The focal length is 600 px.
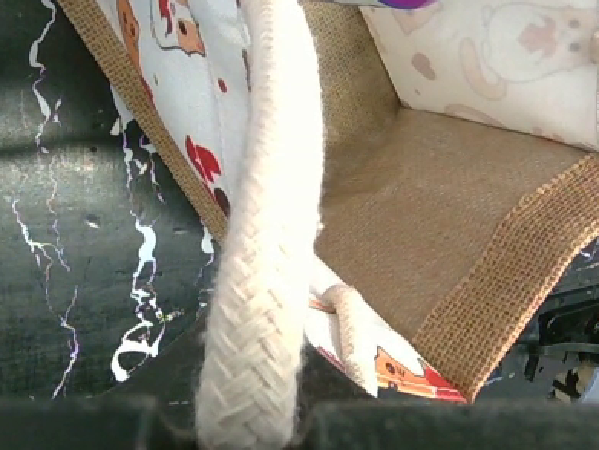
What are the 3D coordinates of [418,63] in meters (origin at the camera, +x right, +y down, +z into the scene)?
(0.058, -0.079, 0.297)

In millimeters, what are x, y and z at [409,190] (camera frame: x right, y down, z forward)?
(50, -16, 280)

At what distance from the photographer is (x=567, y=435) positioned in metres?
0.034

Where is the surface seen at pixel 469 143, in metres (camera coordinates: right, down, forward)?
(0.078, -0.038, 0.283)

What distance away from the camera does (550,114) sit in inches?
9.84

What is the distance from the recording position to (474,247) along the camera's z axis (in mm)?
237

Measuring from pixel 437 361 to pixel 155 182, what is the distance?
5.83 inches

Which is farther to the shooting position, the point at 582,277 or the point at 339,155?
the point at 582,277

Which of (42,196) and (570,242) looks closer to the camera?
(570,242)

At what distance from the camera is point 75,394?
28.8cm

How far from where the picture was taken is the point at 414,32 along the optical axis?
286 mm

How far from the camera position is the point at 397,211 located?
27.4 cm

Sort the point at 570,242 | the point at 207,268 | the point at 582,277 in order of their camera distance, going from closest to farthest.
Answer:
the point at 570,242 → the point at 207,268 → the point at 582,277

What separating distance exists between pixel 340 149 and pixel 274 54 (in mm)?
244

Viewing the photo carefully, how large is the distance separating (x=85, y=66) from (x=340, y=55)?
0.436 feet

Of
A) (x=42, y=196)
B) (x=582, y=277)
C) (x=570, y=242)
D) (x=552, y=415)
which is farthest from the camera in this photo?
(x=582, y=277)

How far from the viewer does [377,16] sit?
29.8cm

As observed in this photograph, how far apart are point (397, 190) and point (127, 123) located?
0.127 m

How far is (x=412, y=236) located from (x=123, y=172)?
13.0cm

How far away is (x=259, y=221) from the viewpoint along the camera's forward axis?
6.5 centimetres

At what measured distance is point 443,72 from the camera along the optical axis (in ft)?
0.943

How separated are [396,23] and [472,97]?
0.052 meters

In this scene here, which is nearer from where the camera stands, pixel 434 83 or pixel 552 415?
pixel 552 415
